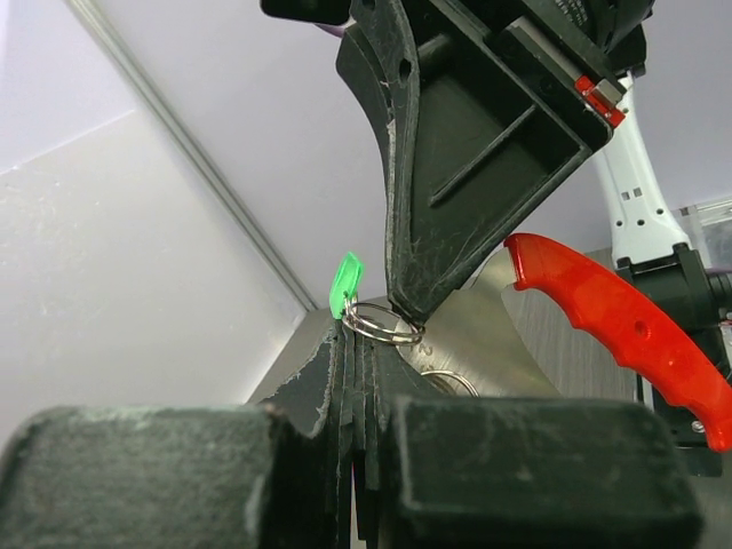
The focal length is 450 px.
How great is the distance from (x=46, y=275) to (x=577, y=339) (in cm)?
79.2

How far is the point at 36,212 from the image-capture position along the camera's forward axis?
70.2cm

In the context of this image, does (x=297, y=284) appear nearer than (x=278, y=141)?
No

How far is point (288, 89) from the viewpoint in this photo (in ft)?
2.572

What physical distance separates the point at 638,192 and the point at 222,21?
694 mm

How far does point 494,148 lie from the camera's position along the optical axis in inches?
5.82

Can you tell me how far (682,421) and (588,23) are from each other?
0.403 meters

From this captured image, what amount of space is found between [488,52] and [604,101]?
0.040m

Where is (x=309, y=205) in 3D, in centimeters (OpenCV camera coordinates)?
(-11.9, -14.8, 92.5)

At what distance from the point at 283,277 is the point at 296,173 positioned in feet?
0.929

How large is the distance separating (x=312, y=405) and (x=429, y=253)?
0.072 metres

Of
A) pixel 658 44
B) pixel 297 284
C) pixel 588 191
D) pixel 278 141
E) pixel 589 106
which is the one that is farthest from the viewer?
pixel 297 284

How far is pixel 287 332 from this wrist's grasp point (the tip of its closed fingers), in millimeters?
943

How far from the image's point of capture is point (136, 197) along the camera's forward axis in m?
0.833

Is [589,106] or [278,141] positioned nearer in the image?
[589,106]

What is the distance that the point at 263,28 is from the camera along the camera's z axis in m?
0.732

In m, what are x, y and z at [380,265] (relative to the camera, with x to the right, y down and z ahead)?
(0.028, -0.024, 0.956)

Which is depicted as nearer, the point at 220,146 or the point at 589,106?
the point at 589,106

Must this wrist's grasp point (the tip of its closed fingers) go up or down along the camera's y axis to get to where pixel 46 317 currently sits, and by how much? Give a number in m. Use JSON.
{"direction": "down", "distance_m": 0.044}

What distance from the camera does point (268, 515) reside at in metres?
0.030

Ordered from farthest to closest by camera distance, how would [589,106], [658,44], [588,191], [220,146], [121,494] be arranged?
1. [220,146]
2. [588,191]
3. [658,44]
4. [589,106]
5. [121,494]

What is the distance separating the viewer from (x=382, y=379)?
0.092 metres

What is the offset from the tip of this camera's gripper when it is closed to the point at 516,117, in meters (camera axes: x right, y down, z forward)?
(0.054, -0.072, 0.002)

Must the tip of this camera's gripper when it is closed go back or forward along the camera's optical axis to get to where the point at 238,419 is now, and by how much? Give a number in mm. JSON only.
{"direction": "back", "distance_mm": 115}

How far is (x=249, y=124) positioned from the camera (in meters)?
0.857

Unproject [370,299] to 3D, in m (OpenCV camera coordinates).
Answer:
(0.007, 0.050, 1.021)

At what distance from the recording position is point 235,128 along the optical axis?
0.876 metres
